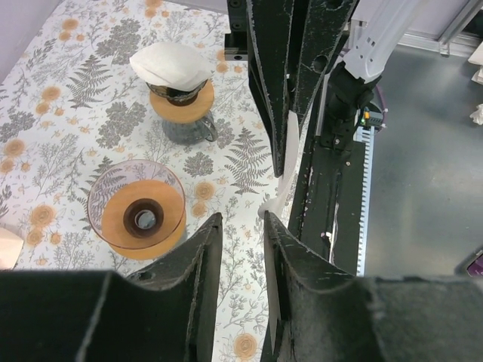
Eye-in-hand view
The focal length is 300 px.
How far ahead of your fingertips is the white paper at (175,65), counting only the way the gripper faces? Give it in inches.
Along the tool axis, the white paper at (175,65) sits beyond the tool tip by 14.9 in.
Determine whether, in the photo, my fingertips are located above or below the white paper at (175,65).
The fingertips appear below the white paper at (175,65) in the photo.
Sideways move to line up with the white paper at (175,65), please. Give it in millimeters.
The left-right offset of the white paper at (175,65) with respect to the end effector is 113 mm to the left.
